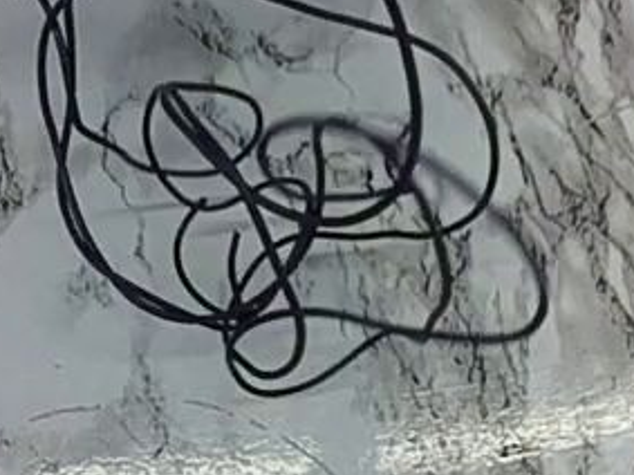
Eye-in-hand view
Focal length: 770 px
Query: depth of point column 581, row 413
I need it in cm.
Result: I'd say 21.1 cm.
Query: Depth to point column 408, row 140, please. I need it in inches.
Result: Estimated at 9.3 in.
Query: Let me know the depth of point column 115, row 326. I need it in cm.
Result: 22.3 cm.
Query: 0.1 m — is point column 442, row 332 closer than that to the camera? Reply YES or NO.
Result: NO
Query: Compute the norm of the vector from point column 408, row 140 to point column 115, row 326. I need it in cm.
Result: roughly 10.5 cm
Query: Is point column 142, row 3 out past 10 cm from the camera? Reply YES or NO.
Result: YES
